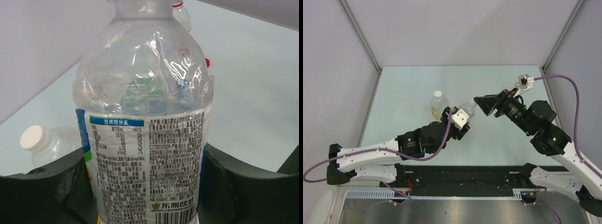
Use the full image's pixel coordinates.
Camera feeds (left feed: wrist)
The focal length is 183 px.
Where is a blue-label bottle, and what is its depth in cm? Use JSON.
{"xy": [144, 116], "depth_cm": 7.3}
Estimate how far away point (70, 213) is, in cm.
7.4
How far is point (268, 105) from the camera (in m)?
0.437
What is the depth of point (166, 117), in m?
0.073
